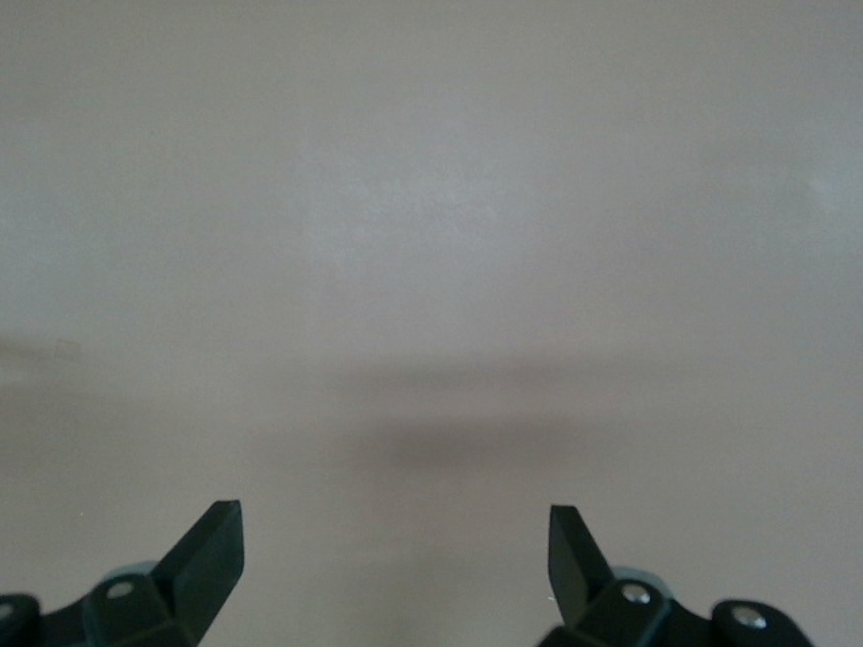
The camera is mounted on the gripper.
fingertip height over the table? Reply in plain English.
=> I'd estimate 42.4 cm.
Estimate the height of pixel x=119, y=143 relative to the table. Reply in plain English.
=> It's 0.0 cm up.
